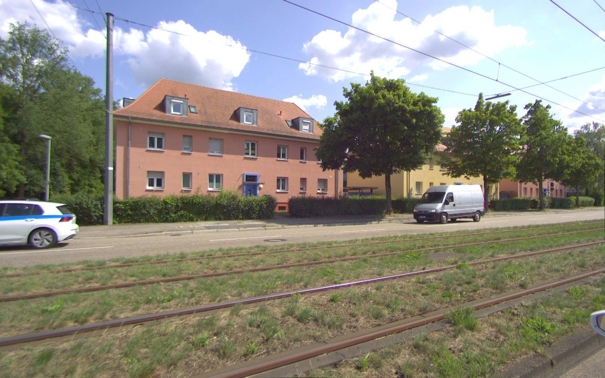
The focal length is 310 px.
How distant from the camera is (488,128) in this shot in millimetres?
29623

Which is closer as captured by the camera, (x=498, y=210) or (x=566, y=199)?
(x=498, y=210)

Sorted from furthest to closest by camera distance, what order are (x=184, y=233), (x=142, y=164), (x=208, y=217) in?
(x=142, y=164)
(x=208, y=217)
(x=184, y=233)

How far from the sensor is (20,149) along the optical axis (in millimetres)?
38132

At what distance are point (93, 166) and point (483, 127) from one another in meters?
57.1

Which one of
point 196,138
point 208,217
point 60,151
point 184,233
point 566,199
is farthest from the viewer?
point 566,199

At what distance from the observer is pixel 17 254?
25.4 feet

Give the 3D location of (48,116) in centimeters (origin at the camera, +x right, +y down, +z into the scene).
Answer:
(-2912, -815, 3527)

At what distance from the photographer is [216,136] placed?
85.6ft

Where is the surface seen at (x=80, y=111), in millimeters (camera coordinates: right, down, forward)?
(-34505, -11735, 47687)

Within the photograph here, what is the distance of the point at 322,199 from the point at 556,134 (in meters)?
30.7

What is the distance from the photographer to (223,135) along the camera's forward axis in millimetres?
26179

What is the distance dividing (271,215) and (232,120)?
35.1 feet

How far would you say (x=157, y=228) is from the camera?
46.2 ft

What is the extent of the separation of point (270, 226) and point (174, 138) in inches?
510

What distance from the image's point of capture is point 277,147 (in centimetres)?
2912

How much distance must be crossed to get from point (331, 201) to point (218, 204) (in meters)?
8.70

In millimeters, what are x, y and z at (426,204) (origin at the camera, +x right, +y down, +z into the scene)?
(7941, 825, 20260)

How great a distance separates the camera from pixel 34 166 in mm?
39135

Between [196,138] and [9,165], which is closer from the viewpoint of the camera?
[196,138]

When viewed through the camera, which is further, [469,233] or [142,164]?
[142,164]

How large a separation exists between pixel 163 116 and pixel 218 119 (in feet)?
14.2

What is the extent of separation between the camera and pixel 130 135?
74.1ft
